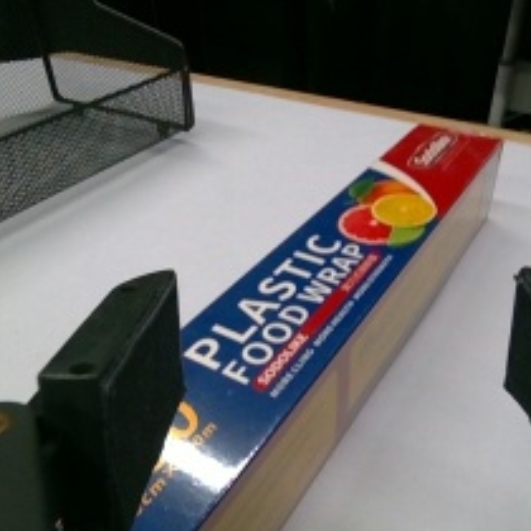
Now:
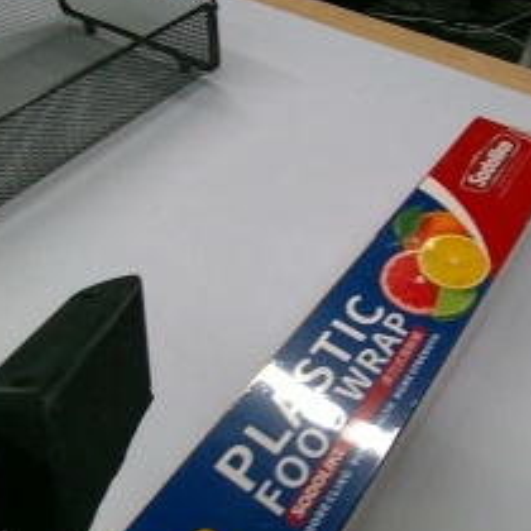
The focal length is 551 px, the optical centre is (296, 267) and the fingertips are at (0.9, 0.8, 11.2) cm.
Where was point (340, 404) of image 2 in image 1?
[303, 305]
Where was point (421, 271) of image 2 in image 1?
[374, 217]
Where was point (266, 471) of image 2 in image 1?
[232, 354]
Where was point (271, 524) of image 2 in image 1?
[237, 391]
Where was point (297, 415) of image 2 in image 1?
[261, 315]
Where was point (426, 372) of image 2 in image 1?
[381, 282]
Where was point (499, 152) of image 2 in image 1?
[440, 144]
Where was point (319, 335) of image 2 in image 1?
[282, 261]
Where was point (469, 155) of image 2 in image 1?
[413, 146]
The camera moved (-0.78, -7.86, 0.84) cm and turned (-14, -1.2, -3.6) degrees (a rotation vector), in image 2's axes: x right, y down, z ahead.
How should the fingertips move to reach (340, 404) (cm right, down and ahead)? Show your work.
Same point in image 1: (303, 305)
Lens distortion: small
Without the rotation = (303, 305) rotated by (14, 1.2, 3.6) degrees = (317, 170)
Parallax in y = 170 - 404 = -234 px
Pixels from centre = 170 - 267 = -97 px
Depth = (focal length * move down - pixels from centre * move ahead) / parallax = (551 * (-7.86) - (-97) * 0.84) / (-234) = (-4330.86 - (-81.48)) / (-234) = -4249.38 / (-234) = 18.2 cm
Right of the camera = (x - centre x) * depth / focal length = (340 - 296) * 18.2 / 551 = 1.5 cm
Down from the camera = (y - centre y) * depth / focal length = (404 - 267) * 18.2 / 551 = 4.5 cm
From the fingertips = (right, down, depth) - fingertips = (1.5, 4.5, 18.2) - (0.9, 0.8, 11.2) = (0.6, 3.7, 7.0) cm
Between the fingers? no
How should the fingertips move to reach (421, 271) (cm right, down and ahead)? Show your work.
Same point in image 1: (374, 217)
Lens distortion: small
Without the rotation = (374, 217) rotated by (14, 1.2, 3.6) degrees = (398, 81)
Parallax in y = 81 - 271 = -190 px
Pixels from centre = 81 - 267 = -186 px
Depth = (focal length * move down - pixels from centre * move ahead) / parallax = (551 * (-7.86) - (-186) * 0.84) / (-190) = (-4330.86 - (-156.24)) / (-190) = -4174.62 / (-190) = 22.0 cm
Right of the camera = (x - centre x) * depth / focal length = (421 - 296) * 22.0 / 551 = 5.0 cm
Down from the camera = (y - centre y) * depth / focal length = (271 - 267) * 22.0 / 551 = 0.2 cm
From the fingertips = (right, down, depth) - fingertips = (5.0, 0.2, 22.0) - (0.9, 0.8, 11.2) = (4.1, -0.6, 10.8) cm
Between the fingers? no
